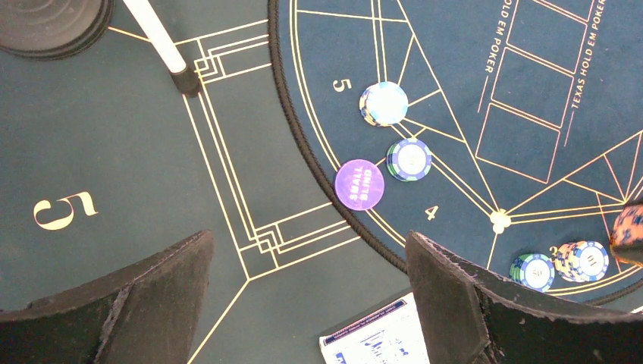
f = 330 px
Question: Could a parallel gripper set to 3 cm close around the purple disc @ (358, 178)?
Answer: No.

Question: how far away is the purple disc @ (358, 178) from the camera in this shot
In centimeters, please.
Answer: 30

